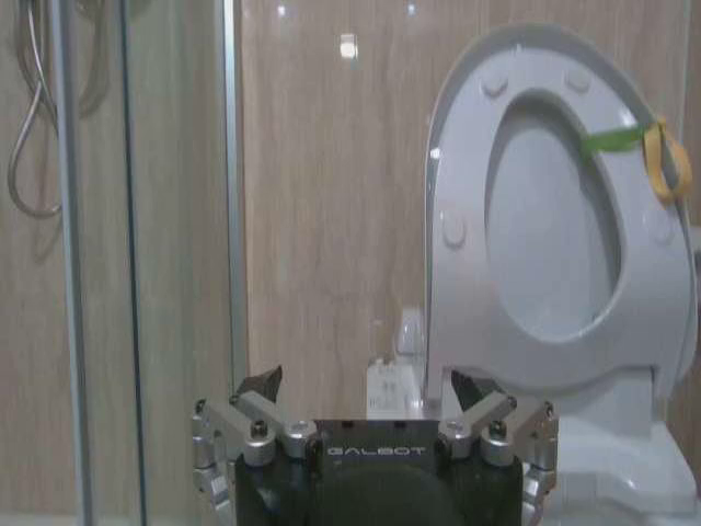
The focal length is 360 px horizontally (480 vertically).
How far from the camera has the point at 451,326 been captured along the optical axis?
1.673 ft

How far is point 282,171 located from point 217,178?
0.151 metres

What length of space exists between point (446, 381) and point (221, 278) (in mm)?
572

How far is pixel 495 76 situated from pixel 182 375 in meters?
0.734

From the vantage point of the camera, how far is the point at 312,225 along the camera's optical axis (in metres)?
0.879

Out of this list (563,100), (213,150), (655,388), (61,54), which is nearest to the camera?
(61,54)

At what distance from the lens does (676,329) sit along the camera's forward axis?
1.579 feet

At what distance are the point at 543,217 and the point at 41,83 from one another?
116.2 centimetres

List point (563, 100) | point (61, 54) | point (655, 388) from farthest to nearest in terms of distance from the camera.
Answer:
point (563, 100), point (655, 388), point (61, 54)

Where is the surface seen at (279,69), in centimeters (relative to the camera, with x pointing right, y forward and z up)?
(-17.7, 88.1, 36.4)

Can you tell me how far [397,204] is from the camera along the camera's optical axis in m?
0.875

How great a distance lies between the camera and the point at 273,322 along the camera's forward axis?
0.876 m

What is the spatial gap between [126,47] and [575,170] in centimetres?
70.0

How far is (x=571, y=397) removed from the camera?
19.97 inches

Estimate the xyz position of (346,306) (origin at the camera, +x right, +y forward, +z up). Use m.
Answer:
(-0.013, 0.873, -0.072)

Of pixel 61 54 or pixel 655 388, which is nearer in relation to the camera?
pixel 61 54

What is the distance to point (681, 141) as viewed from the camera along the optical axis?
85.3cm

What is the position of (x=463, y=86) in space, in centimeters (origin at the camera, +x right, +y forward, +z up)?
(19.4, 61.6, 23.5)

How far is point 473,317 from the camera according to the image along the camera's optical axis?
50.9 cm

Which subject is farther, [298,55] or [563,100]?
[298,55]

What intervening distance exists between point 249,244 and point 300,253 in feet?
0.422

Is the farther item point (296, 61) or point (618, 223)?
point (296, 61)

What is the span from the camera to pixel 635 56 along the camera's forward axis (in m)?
0.860
